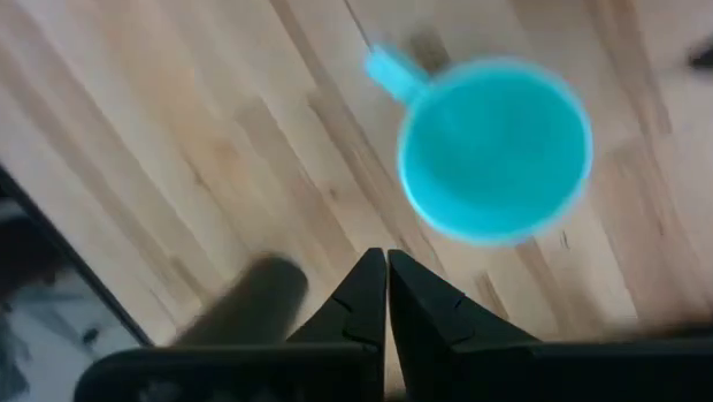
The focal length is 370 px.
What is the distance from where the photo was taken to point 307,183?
303mm

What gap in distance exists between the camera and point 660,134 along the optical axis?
0.23 meters

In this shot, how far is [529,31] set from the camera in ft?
0.75

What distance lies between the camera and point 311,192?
0.31m

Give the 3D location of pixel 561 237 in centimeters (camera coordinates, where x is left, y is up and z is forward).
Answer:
(-15.2, -2.7, 27.5)

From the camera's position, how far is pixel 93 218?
36.8 cm

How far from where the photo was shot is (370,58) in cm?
25.5

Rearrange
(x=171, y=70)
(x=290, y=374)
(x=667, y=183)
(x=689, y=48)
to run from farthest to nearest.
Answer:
(x=171, y=70) → (x=667, y=183) → (x=689, y=48) → (x=290, y=374)

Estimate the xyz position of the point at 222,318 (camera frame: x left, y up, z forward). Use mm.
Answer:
(91, -80, 255)

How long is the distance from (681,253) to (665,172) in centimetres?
6.6

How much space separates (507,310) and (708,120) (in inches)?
7.35

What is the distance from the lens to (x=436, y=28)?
0.786 feet

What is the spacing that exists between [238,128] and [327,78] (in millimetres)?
84

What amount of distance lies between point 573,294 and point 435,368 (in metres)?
0.28

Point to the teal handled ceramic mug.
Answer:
[493,150]

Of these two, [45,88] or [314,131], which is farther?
[45,88]

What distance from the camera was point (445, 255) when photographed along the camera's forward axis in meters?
0.30

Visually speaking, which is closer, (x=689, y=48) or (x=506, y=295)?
(x=689, y=48)
